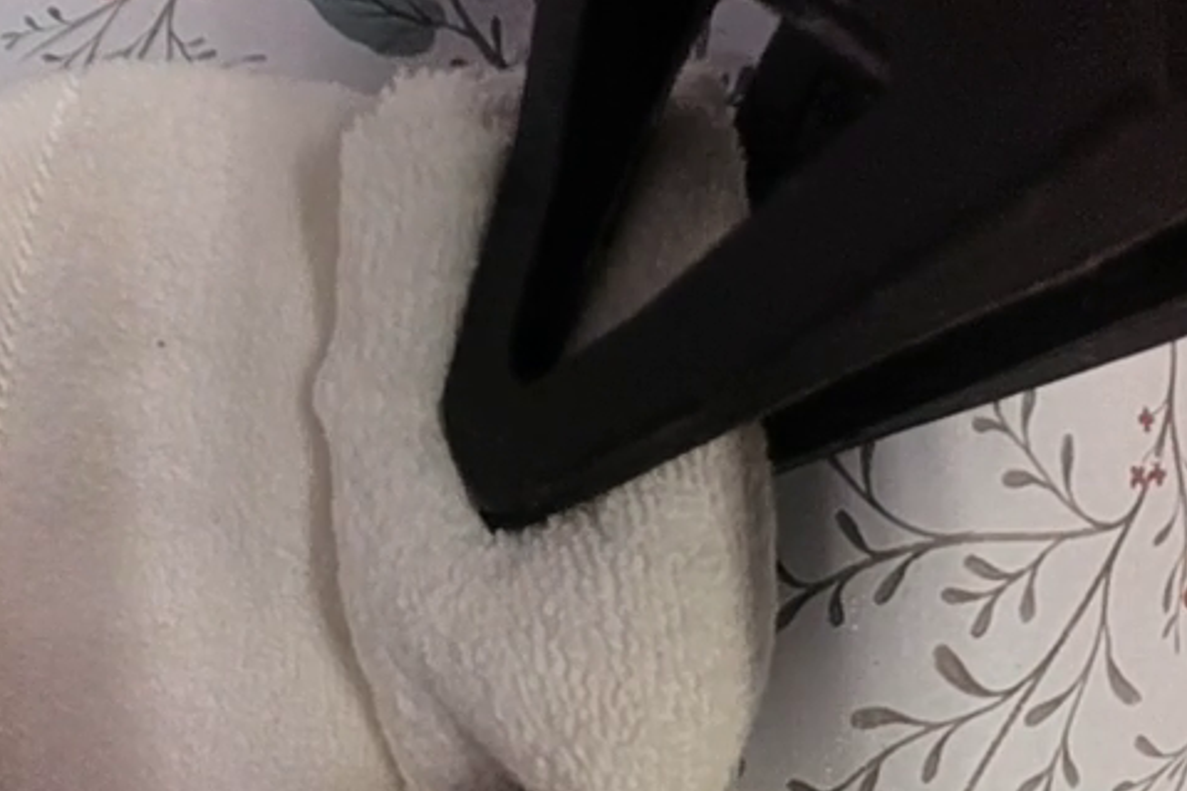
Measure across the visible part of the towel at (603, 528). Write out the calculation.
Physical span ~ 4.8 cm
Endpoints: (341, 562), (771, 507)
Span in pixels = sqrt((771 - 341)**2 + (562 - 507)**2) = 434 px
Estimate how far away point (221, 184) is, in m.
0.101
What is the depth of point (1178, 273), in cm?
6.2
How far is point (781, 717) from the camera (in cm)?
11.8
